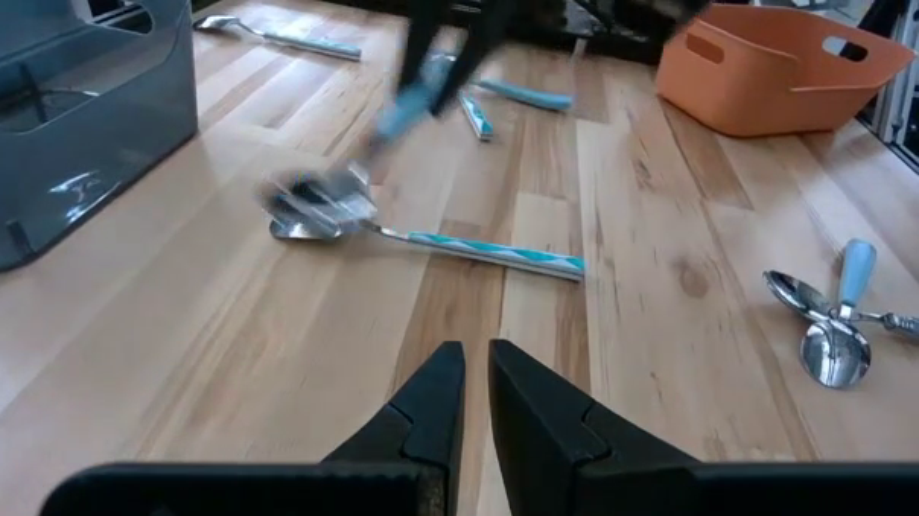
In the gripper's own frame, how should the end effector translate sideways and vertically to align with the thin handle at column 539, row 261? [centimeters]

4.6 cm to the right / 2.8 cm down.

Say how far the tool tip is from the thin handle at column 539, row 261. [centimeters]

Approximately 17.0 cm.

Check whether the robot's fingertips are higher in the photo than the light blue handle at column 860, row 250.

No.

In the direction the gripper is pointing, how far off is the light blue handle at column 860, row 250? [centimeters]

Approximately 20.7 cm.

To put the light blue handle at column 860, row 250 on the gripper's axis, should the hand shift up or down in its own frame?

Down.

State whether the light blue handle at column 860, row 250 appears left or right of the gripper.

Right.

